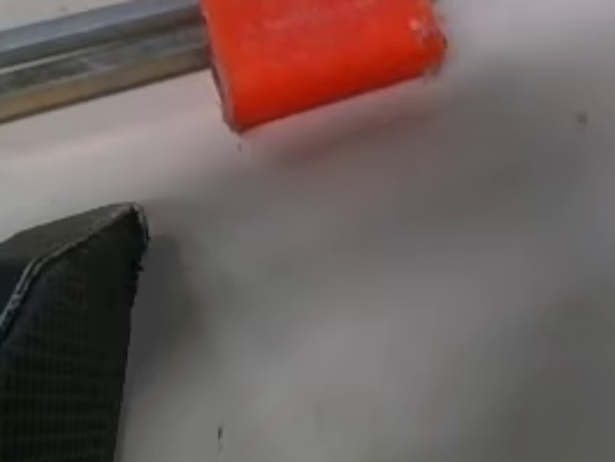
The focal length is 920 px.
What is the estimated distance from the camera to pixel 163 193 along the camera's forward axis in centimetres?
11.1

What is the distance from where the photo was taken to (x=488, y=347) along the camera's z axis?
0.10 meters

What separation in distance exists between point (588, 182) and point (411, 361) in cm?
3.3

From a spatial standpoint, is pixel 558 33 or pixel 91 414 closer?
pixel 91 414

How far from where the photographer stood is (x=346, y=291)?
105mm

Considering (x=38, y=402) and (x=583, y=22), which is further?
(x=583, y=22)

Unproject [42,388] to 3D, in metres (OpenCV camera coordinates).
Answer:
(-0.021, 0.012, 0.074)

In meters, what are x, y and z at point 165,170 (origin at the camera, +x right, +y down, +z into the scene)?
(-0.017, -0.007, 0.112)

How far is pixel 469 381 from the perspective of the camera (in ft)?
0.33

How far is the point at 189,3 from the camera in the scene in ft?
0.37

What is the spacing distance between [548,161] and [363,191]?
0.02 meters

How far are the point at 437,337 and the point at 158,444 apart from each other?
0.03m

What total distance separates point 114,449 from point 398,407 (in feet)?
0.10

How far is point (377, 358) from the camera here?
10.1cm

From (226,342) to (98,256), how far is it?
0.88 inches

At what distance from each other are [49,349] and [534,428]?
0.05 m

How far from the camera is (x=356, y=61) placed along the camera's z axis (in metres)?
0.10

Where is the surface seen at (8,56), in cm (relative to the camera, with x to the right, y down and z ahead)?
(-3.6, -2.1, 11.2)

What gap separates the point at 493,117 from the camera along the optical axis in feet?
0.38

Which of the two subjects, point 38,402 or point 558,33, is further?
point 558,33

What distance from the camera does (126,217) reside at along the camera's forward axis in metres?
0.10
